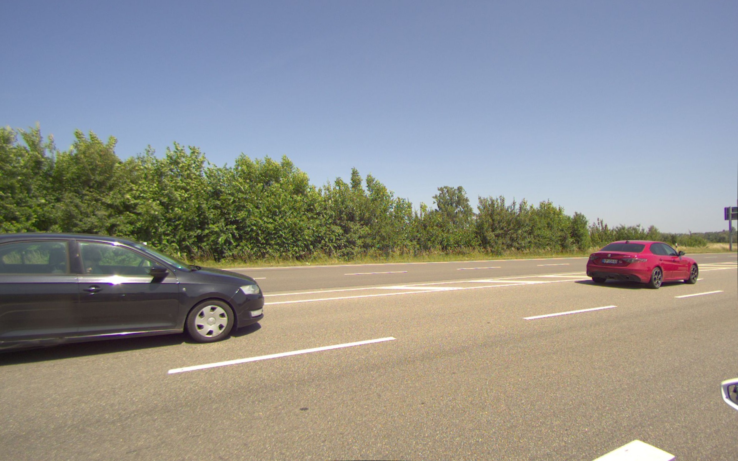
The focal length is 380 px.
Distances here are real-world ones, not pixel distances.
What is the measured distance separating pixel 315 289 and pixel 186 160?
1312 centimetres

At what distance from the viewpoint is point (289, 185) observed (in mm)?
21539

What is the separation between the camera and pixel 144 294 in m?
4.74

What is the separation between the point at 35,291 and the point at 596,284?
514 inches

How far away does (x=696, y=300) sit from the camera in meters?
9.10

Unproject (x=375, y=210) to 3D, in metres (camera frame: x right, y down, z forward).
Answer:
(0.26, -1.41, 24.35)

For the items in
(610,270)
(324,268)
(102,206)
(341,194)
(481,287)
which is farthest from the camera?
(341,194)

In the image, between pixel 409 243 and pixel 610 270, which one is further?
pixel 409 243

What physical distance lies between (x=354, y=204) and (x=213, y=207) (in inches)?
331

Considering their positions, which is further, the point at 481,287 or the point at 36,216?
the point at 36,216

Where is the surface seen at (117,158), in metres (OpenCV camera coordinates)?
(-13.93, -3.91, 20.70)

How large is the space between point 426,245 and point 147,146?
1842cm

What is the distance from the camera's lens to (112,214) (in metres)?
17.6

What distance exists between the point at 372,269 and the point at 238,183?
369 inches

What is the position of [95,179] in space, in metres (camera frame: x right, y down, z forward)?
(-12.61, -2.36, 17.30)

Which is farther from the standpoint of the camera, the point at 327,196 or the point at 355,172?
the point at 355,172

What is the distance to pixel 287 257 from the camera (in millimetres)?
19766

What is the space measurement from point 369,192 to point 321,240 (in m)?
6.80

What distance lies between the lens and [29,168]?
16.3 meters

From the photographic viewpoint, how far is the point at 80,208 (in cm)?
1648

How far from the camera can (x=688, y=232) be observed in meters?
53.7

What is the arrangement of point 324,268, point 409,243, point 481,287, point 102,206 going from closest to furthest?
point 481,287 < point 324,268 < point 102,206 < point 409,243

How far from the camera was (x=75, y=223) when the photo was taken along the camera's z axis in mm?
16577
